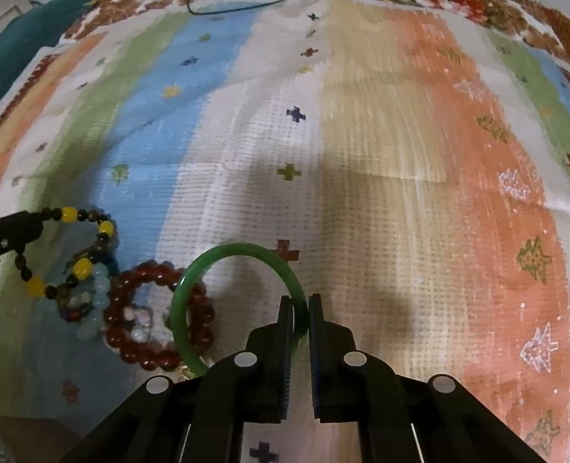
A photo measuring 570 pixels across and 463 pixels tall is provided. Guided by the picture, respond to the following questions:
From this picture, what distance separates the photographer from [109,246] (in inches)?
7.00

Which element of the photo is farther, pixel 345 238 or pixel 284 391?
pixel 345 238

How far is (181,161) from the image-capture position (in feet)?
0.66

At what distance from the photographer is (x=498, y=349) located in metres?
0.13

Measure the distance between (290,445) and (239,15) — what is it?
0.49 metres

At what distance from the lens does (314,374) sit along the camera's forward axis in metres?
0.07

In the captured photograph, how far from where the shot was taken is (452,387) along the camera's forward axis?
0.192ft

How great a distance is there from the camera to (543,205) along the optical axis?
0.17m

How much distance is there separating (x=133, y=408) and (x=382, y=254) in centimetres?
14.6

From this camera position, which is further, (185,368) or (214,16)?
(214,16)

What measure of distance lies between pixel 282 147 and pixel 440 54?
0.875 ft

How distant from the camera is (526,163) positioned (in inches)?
7.43

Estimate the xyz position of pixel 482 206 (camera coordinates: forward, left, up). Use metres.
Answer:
(0.169, -0.143, 0.019)

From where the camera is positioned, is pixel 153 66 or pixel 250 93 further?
pixel 153 66

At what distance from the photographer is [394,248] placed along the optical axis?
0.526 feet

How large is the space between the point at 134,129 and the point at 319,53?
8.06 inches

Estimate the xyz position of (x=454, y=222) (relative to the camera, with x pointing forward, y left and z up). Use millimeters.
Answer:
(165, -113, 6)

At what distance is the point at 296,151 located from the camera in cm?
19.6

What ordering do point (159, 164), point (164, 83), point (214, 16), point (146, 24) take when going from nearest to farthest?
1. point (159, 164)
2. point (164, 83)
3. point (214, 16)
4. point (146, 24)

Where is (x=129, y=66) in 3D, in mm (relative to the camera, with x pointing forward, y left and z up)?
(295, 216, 223)

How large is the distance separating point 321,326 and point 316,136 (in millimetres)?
151

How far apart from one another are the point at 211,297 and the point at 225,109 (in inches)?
6.18

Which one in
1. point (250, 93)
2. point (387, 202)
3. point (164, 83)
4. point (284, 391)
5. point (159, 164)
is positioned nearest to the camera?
point (284, 391)
